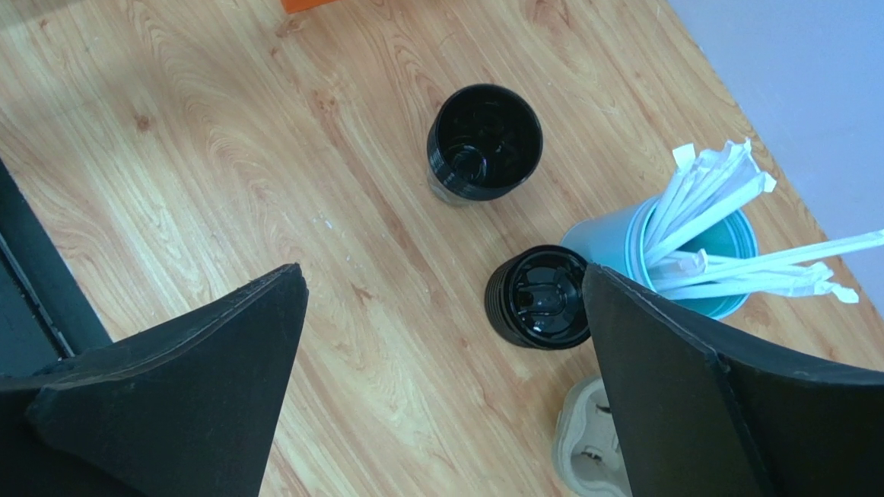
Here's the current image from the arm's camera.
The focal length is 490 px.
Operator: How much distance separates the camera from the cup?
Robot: From the lens, the cup is about 46.3 cm away.
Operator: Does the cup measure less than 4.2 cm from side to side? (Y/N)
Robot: N
